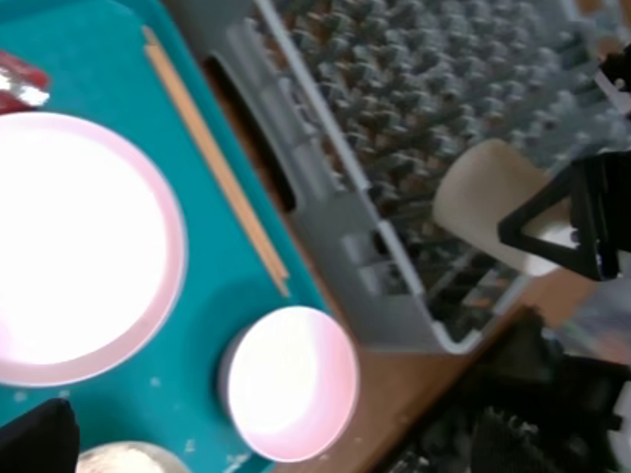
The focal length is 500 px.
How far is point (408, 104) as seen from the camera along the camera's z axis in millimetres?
535

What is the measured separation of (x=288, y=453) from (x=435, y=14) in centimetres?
48.7

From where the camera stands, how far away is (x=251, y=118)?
1.471 feet

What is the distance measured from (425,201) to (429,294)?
9.8 cm

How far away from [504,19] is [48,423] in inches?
27.02

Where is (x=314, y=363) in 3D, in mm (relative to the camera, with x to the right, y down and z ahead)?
(-2, 110, 431)

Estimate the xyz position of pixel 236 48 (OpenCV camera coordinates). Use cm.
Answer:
(-6.3, -14.8, 39.2)

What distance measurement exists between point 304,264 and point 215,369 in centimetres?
12.8

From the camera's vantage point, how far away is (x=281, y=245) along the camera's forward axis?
1.445 feet

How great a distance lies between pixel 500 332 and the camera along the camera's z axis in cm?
59.6

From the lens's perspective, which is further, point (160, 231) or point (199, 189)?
point (199, 189)

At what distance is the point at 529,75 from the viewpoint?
0.642m

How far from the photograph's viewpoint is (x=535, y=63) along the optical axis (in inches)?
25.50

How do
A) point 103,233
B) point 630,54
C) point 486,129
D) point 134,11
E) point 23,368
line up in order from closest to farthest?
point 630,54 < point 23,368 < point 103,233 < point 134,11 < point 486,129

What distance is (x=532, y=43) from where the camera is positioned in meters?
0.653

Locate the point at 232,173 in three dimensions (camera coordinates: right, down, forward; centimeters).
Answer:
(-7.3, -5.4, 42.6)

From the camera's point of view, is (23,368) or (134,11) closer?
(23,368)

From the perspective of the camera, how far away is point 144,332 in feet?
1.176

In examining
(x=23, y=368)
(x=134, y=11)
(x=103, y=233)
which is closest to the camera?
(x=23, y=368)

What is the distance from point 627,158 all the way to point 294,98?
22.3 cm

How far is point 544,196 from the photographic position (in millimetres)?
298

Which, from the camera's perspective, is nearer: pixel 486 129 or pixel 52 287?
pixel 52 287

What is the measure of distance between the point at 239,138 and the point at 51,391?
0.829 feet
